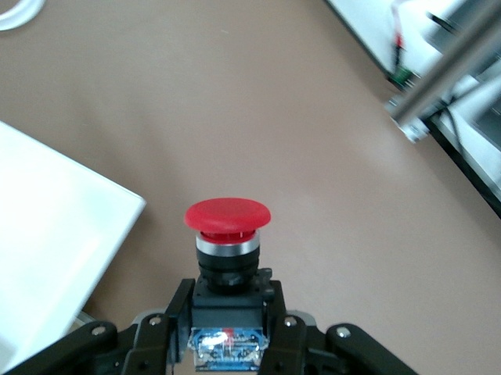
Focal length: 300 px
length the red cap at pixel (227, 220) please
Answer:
4.2 cm
